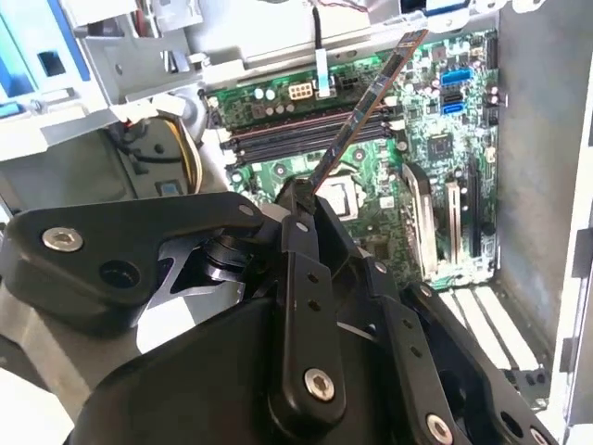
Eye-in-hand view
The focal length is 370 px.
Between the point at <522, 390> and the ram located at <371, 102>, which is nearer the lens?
the ram located at <371, 102>

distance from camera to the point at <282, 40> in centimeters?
31.6 cm

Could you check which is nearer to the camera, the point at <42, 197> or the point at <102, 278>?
the point at <102, 278>

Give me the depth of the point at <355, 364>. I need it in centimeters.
7.9 cm

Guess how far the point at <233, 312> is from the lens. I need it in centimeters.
7.8 cm

